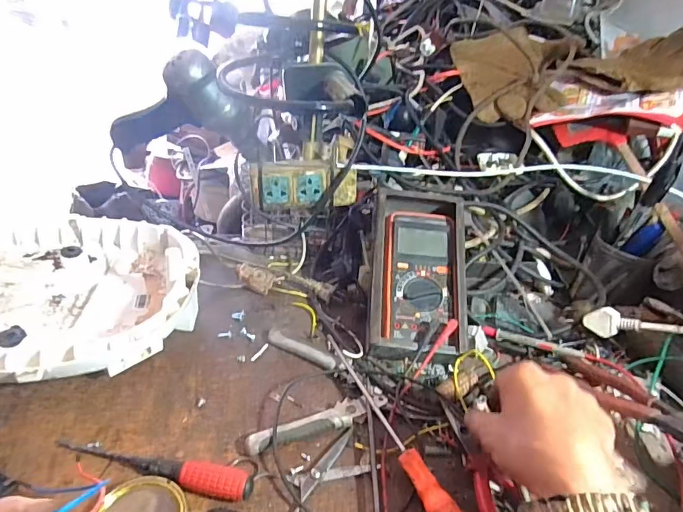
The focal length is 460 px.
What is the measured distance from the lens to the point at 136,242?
1.917 ft

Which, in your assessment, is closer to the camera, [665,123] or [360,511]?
[360,511]

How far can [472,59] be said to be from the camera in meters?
0.82

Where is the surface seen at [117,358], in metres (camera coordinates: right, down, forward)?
(-0.211, 0.097, 0.428)

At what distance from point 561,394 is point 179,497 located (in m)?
0.30

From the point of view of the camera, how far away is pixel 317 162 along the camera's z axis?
1.968 feet

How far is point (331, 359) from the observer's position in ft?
1.58

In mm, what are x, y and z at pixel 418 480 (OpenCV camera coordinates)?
(64, 188, 367)

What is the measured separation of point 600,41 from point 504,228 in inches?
19.95

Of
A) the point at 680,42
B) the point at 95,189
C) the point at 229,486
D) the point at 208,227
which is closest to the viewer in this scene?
the point at 229,486

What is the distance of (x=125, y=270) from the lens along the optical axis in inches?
22.54

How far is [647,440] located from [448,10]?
2.730ft

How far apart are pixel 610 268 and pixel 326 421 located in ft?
1.39

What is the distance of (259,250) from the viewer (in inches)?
26.21

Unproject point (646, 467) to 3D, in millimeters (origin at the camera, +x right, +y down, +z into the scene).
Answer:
(273, 190, 394)

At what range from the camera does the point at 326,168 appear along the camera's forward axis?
588 millimetres

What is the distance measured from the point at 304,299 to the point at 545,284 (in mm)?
334

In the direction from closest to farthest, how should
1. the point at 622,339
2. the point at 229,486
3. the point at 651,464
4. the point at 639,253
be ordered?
the point at 229,486, the point at 651,464, the point at 622,339, the point at 639,253

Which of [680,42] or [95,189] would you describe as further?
[95,189]

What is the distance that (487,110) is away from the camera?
28.78 inches

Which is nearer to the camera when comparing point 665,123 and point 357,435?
point 357,435

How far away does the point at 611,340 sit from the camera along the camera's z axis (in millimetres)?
522

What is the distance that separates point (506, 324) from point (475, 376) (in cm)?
11.0
